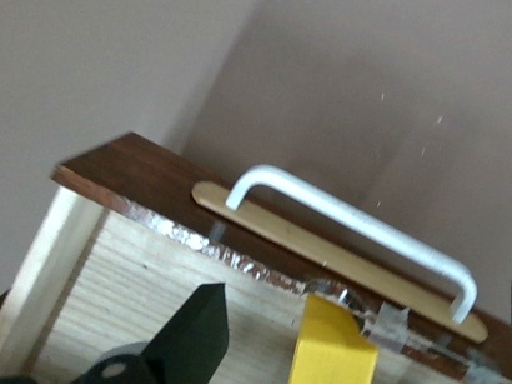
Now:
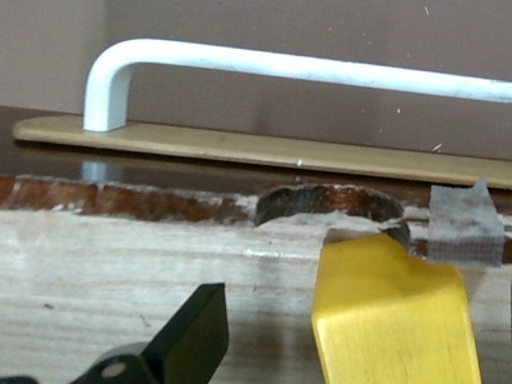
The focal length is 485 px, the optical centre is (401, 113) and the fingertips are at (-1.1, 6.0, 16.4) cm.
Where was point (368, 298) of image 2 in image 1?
[329, 340]
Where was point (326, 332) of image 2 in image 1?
[302, 348]
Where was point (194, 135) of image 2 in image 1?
[274, 223]
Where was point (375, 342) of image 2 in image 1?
[323, 363]
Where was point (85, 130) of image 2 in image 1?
[226, 206]
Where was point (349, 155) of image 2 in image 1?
[349, 264]
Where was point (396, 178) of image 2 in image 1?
[368, 289]
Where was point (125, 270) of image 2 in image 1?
[195, 264]
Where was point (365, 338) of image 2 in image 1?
[319, 359]
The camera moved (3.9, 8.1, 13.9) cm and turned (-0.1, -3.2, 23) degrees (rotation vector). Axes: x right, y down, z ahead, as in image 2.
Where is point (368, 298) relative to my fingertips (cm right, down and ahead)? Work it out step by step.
Same point in image 1: (329, 340)
Lens distortion: small
With the camera's turn undone = (329, 340) rotated by (0.1, 3.2, -23) degrees = (450, 343)
Shift in x = 450 − 368 = 82 px
Pixels from centre = 450 − 401 = 49 px
Depth = (focal length × move right − pixels from centre × move ahead) ÷ shift = (485 × 3.9 − 49 × 13.9) ÷ 82 = (1891.5 − 681.1) ÷ 82 = 1210.4 ÷ 82 = 14.8 cm
Right of the camera = (x − centre x) × depth ÷ focal length = (368 − 401) × 14.8 ÷ 485 = -1.0 cm
Down from the camera = (y − centre y) × depth ÷ focal length = (298 − 113) × 14.8 ÷ 485 = 5.6 cm
From the fingertips = (right, down, depth) − fingertips = (-1.0, 5.6, 14.8) − (-1.1, 6.0, 16.4) = (0.1, -0.4, -1.6) cm
Between the fingers? yes
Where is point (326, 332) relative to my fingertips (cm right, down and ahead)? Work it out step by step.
Same point in image 1: (302, 348)
Lens distortion: small
With the camera's turn undone = (302, 348) rotated by (0.1, 3.2, -23) degrees = (428, 361)
Shift in x = 428 − 326 = 102 px
Pixels from centre = 428 − 401 = 27 px
Depth = (focal length × move right − pixels from centre × move ahead) ÷ shift = (485 × 3.9 − 27 × 13.9) ÷ 102 = (1891.5 − 375.3) ÷ 102 = 1516.2 ÷ 102 = 14.9 cm
Right of the camera = (x − centre x) × depth ÷ focal length = (326 − 401) × 14.9 ÷ 485 = -2.3 cm
Down from the camera = (y − centre y) × depth ÷ focal length = (332 − 113) × 14.9 ÷ 485 = 6.7 cm
From the fingertips = (right, down, depth) − fingertips = (-2.3, 6.7, 14.9) − (-1.1, 6.0, 16.4) = (-1.2, 0.7, -1.5) cm
Between the fingers? yes
